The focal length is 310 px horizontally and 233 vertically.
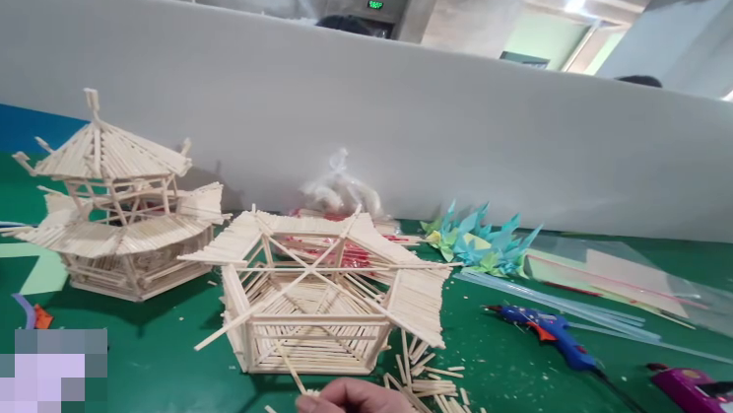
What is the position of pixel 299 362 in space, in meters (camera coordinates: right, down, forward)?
(-0.073, 0.232, 0.312)

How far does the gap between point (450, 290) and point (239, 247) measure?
1.189 feet

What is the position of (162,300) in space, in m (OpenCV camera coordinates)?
(-0.265, 0.161, 0.357)

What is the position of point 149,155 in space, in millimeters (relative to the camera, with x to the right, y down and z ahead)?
(-237, -76, 325)

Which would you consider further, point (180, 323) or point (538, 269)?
point (538, 269)

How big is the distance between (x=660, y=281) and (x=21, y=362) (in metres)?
1.042

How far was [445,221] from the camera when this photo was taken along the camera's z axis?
0.662 metres

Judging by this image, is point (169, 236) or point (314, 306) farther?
point (314, 306)

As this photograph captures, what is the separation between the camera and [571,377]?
0.394 metres

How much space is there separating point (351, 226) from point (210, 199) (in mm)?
216

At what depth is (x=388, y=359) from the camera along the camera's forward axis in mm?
352

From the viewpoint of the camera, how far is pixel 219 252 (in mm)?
324

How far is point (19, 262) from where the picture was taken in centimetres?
36.2

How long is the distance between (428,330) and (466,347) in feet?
0.617

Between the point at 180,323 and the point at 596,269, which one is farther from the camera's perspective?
the point at 596,269

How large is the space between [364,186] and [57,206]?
47.6 centimetres

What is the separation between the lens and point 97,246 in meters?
0.294

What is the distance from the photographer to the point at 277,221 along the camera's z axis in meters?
0.417

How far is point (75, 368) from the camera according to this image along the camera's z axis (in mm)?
251

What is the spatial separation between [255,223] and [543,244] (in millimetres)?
707

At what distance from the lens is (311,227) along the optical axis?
0.424m
